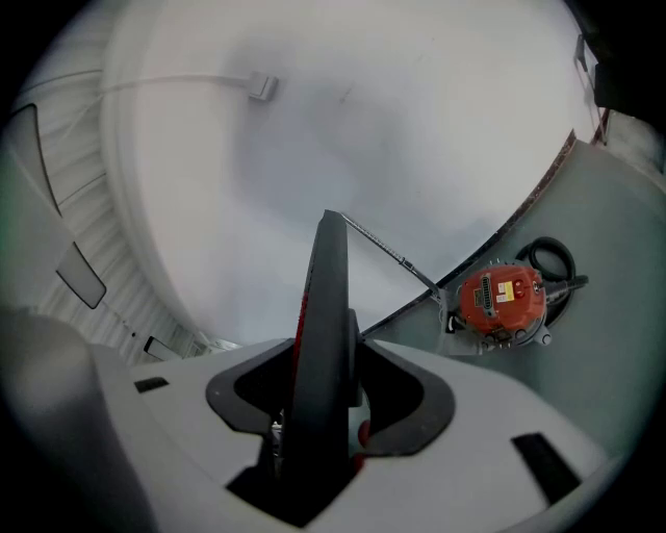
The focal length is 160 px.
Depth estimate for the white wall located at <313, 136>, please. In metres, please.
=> 0.455 m
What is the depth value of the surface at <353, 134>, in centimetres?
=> 44.5 cm
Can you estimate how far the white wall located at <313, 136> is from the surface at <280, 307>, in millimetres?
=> 1202 mm
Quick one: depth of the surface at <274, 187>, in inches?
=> 23.3 in
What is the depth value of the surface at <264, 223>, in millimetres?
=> 710 mm
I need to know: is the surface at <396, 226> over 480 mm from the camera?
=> Yes
